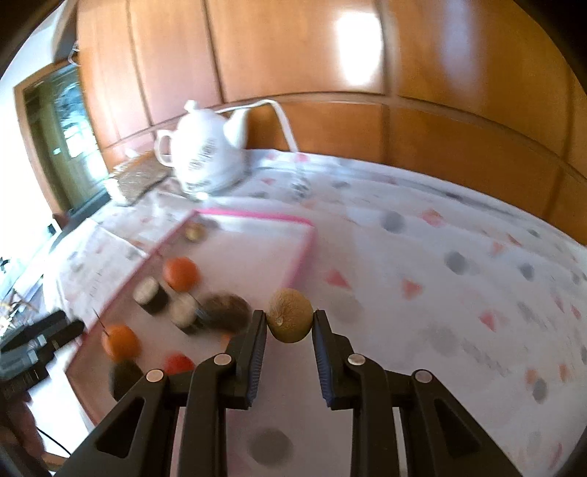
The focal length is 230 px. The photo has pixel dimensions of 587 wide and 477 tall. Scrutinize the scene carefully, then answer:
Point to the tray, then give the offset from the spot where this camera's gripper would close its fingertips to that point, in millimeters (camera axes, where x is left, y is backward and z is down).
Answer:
[302, 252], offset (-13, -92, -40)

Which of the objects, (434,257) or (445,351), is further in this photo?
(434,257)

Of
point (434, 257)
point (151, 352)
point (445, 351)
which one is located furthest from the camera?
point (434, 257)

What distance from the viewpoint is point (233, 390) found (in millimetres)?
64

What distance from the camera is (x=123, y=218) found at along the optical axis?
0.44m

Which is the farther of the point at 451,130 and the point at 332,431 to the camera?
the point at 451,130

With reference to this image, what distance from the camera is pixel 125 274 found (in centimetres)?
27.8

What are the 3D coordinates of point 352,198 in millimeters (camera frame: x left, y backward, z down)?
(-102, -338, -91)

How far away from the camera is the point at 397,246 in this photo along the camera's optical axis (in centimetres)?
25.3

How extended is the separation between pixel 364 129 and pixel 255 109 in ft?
0.80

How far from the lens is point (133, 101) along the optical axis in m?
0.55

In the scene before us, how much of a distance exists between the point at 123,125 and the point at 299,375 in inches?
43.75

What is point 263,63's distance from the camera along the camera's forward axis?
1.097ft

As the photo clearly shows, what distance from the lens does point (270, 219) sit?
275 millimetres

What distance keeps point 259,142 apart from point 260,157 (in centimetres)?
5.1

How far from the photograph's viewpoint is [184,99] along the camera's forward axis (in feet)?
1.55

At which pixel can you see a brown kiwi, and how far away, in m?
(290, 316), 0.107 m

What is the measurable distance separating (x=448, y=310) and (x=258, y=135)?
1.619 ft

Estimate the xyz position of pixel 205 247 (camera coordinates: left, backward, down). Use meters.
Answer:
(0.111, -0.289, -0.012)
